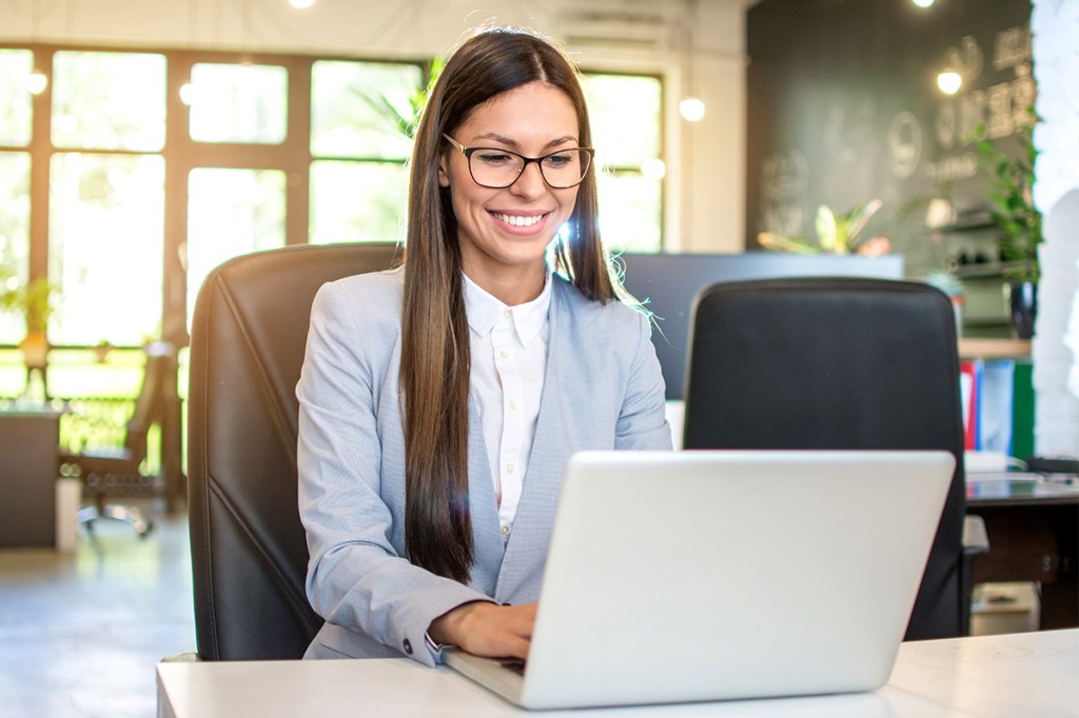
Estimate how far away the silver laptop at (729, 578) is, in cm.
86.0
